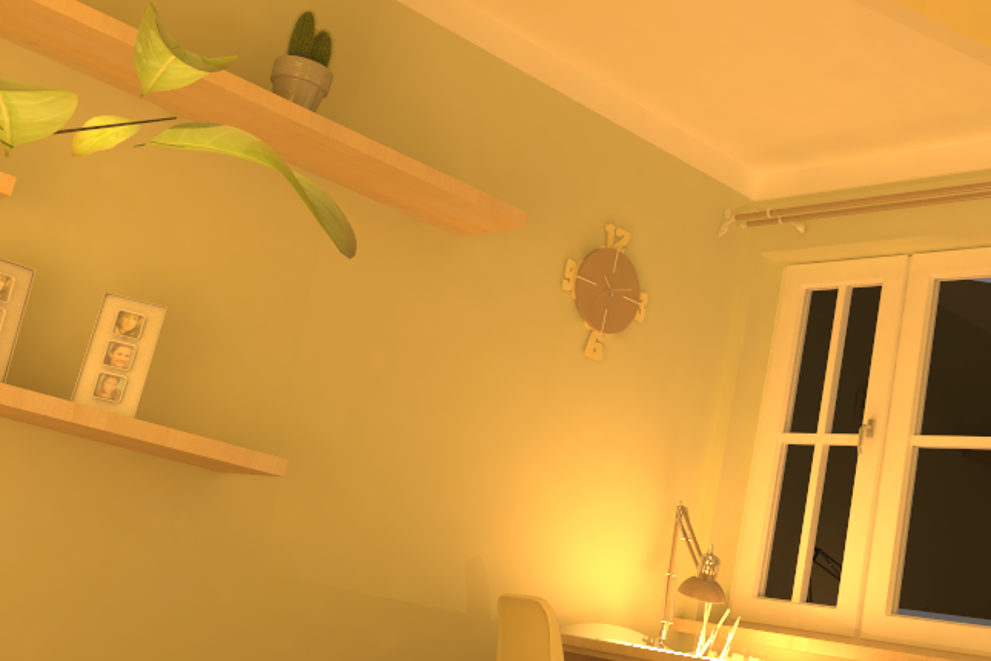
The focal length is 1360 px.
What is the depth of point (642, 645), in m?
3.90
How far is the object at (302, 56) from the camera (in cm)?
336.4
